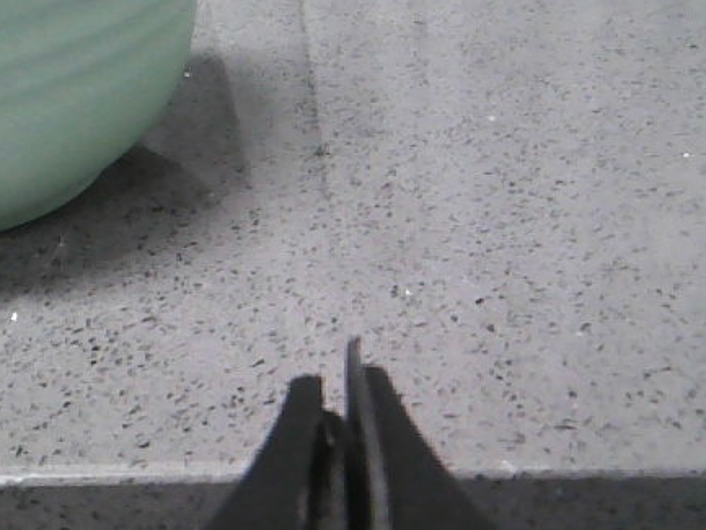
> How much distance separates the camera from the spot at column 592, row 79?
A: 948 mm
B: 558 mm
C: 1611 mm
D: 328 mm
D
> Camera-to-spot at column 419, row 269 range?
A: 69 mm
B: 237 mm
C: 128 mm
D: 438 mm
B
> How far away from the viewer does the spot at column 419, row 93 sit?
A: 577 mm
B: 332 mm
B
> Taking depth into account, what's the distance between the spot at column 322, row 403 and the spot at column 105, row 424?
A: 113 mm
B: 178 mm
A
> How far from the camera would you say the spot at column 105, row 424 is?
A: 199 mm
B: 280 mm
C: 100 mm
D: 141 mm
A
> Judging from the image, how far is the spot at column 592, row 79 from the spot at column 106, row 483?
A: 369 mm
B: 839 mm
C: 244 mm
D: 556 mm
C
